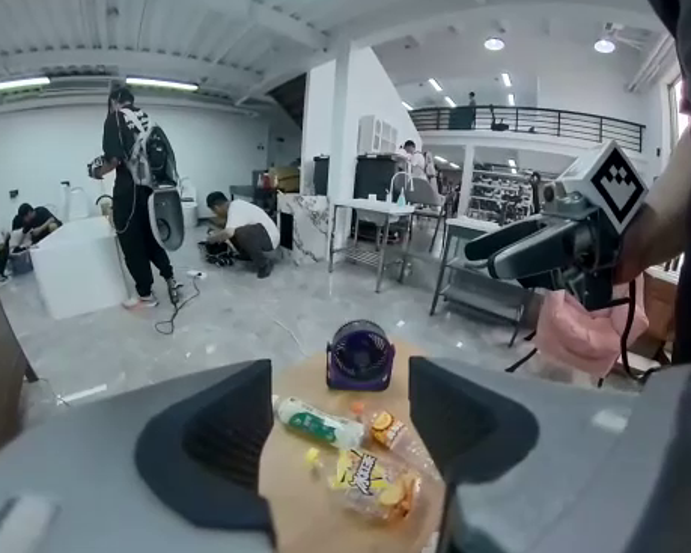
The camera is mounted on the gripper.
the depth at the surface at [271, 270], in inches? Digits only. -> 96.5
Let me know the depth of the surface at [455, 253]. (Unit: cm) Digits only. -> 189.4
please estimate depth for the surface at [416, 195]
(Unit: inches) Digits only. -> 86.6
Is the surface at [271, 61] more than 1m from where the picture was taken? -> yep
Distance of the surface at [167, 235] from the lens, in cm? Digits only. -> 140.0
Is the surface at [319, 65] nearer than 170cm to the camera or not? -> nope
